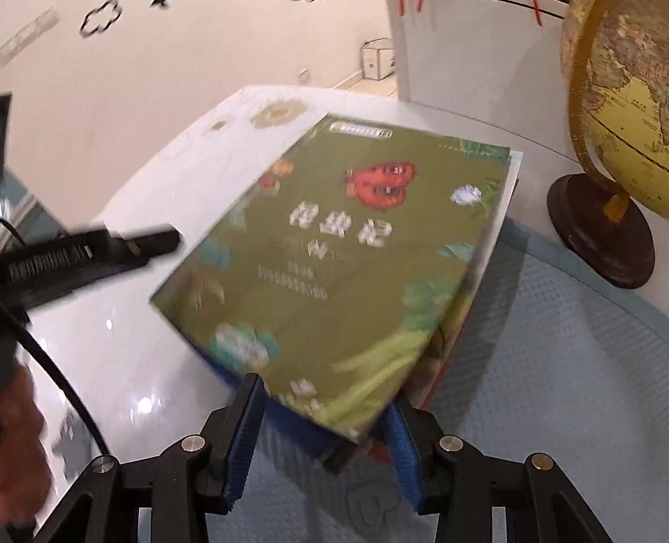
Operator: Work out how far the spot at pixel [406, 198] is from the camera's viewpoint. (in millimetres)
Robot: 183mm
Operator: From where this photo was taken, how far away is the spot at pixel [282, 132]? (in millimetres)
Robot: 382mm
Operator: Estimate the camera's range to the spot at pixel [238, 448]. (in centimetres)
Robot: 7.3cm
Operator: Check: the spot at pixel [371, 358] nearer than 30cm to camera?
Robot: yes
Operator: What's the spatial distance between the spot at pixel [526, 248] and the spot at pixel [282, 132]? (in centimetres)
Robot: 31.8cm
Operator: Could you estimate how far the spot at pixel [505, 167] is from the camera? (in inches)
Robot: 7.3in
